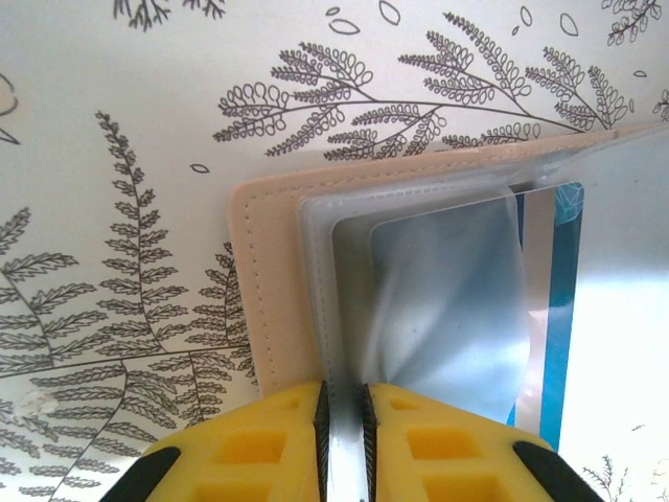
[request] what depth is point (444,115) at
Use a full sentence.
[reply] Point (444,115) has a depth from the camera of 9 cm.
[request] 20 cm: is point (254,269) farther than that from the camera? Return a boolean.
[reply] false
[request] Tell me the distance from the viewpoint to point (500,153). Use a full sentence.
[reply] As far as I can tell, point (500,153) is 10 cm from the camera.
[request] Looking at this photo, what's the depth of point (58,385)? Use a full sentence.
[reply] The picture puts point (58,385) at a depth of 8 cm.
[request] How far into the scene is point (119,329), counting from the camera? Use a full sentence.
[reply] The distance from the camera to point (119,329) comes out to 8 cm.
